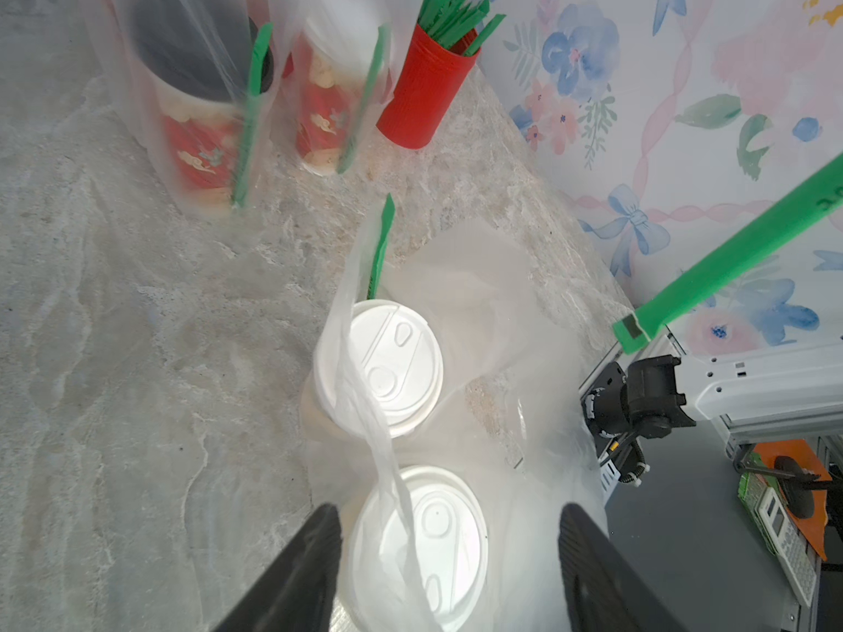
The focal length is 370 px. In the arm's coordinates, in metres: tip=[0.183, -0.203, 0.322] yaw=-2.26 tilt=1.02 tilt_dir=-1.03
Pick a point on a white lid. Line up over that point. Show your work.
White lid: pixel (447, 512)
Going straight down, the gripper lands at: (291, 509)
Offset right in the image: about 0.067 m
Offset up in the image: about -0.001 m
Image right, in the arm's axes = (cos(yaw), sin(yaw)) = (cos(-2.26), sin(-2.26)) = (-0.636, -0.772)
Image up, in the arm's axes = (-sin(yaw), cos(yaw)) = (0.772, -0.636)
Move = offset right * image right + offset up * image up = 0.067 * (-0.636, -0.772) + (-0.001) * (0.772, -0.636) = (-0.043, -0.051) m
Target = tip + move = (0.183, -0.203) + (-0.043, -0.051) = (0.140, -0.254) m
Distance to move = sqrt((-0.043)^2 + (-0.051)^2) = 0.067 m
Already lined up (within 0.02 m)? 0.067 >= 0.02, so no
